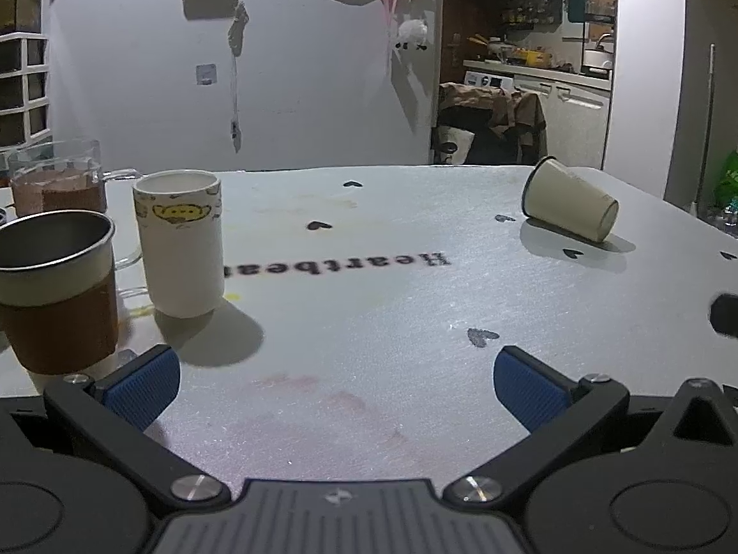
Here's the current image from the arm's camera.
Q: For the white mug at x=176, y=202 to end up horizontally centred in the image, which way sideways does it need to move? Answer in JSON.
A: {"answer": "right"}
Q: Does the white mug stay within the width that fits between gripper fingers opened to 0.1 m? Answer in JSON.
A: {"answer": true}
